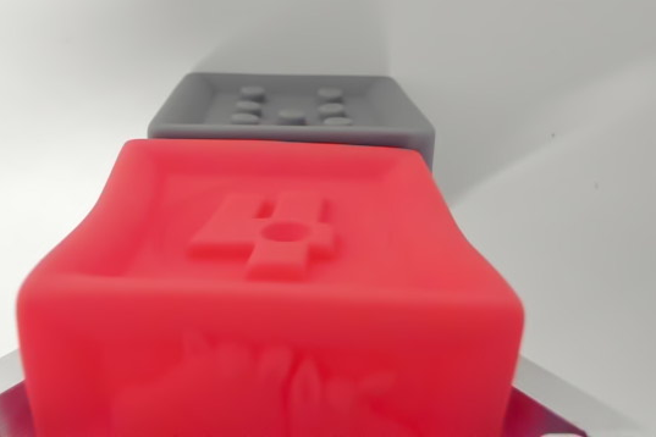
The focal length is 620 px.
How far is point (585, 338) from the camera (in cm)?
18.9
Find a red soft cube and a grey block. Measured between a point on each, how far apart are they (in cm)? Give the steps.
Red soft cube: pixel (244, 289), depth ≈ 7.0 cm
Grey block: pixel (231, 106), depth ≈ 14.4 cm
Offset across the image ≈ 2.7 cm
Depth offset = 14.4 − 7.0 = 7.4 cm
Distance = √(offset across the image² + depth offset²) = √(2.7² + 7.4²) = 7.9 cm
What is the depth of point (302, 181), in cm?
10.4
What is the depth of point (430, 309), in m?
0.070
